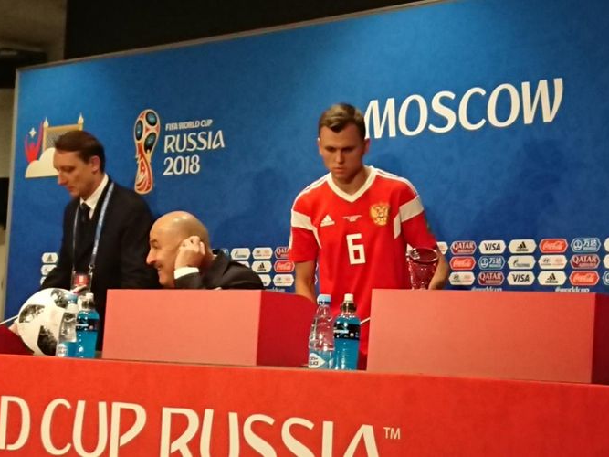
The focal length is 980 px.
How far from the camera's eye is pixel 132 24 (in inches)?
199

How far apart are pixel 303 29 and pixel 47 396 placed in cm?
261

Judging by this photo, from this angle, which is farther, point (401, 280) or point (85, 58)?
point (85, 58)

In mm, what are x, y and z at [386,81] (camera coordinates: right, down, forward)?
(332, -591, 3958)

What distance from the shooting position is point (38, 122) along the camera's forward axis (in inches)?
198

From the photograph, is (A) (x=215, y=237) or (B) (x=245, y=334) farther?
(A) (x=215, y=237)

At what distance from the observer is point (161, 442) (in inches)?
70.2

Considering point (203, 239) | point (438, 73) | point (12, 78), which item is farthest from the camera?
point (12, 78)

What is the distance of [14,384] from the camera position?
80.1 inches

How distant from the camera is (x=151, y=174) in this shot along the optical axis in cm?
461

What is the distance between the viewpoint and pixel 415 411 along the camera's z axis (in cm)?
151

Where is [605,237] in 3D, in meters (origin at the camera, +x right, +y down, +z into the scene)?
(1.02, 0.03, 3.32)

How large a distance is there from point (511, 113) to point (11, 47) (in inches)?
215

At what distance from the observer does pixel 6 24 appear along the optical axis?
753 centimetres

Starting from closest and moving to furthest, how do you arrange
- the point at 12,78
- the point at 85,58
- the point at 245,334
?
the point at 245,334
the point at 85,58
the point at 12,78

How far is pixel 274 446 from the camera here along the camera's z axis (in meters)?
1.65

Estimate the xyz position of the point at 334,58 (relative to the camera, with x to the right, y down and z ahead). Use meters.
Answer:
(0.13, -0.71, 4.12)

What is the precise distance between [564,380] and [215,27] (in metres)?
3.52

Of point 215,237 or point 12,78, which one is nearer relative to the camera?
point 215,237

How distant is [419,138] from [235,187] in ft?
3.04

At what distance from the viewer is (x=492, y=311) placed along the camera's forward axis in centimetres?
165

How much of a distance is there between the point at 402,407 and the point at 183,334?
634 mm

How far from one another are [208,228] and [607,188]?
1807 millimetres
